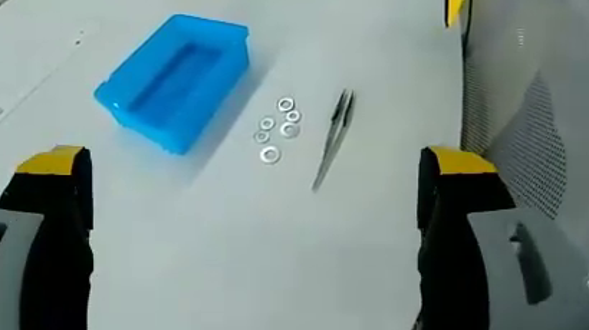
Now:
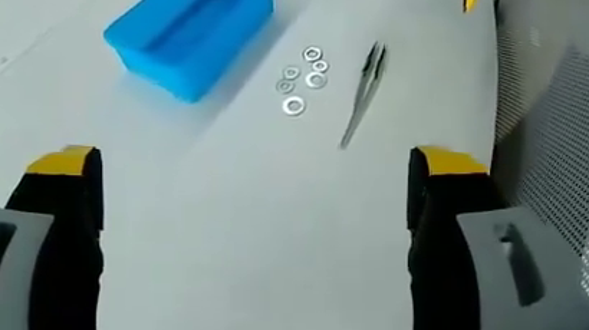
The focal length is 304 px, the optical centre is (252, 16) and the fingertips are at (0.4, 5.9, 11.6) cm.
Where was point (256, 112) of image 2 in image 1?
[236, 162]
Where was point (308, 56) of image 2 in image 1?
[281, 107]
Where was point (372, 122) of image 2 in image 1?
[341, 167]
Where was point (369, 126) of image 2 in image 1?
[338, 170]
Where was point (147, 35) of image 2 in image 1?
[134, 91]
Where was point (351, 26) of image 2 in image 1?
[324, 70]
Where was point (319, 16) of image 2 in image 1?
[293, 63]
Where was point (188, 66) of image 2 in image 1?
[174, 123]
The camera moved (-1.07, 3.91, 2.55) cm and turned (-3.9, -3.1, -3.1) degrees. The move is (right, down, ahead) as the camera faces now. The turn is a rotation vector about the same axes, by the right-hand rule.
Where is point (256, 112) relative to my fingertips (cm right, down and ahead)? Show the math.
Match in image 1: (236, 162)
Lens distortion: too large to triangulate
Depth ≈ 25.3 cm
Right of the camera ≈ 0.3 cm
Down from the camera ≈ 8.3 cm
Offset = (right, down, depth) − fingertips = (0.3, 8.3, 25.3) − (0.4, 5.9, 11.6) = (-0.1, 2.4, 13.7) cm
Between the fingers? no
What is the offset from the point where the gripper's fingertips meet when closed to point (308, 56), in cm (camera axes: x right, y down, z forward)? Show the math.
Match in image 1: (281, 107)
Lens distortion: too large to triangulate
Depth ≈ 29.7 cm
Right of the camera = (x − centre x) × depth ÷ focal length = (308 − 252) × 29.7 ÷ 304 = 5.5 cm
Down from the camera = (y − centre y) × depth ÷ focal length = (56 − 16) × 29.7 ÷ 304 = 3.9 cm
Offset = (right, down, depth) − fingertips = (5.5, 3.9, 29.7) − (0.4, 5.9, 11.6) = (5.1, -2.0, 18.1) cm
Between the fingers? no
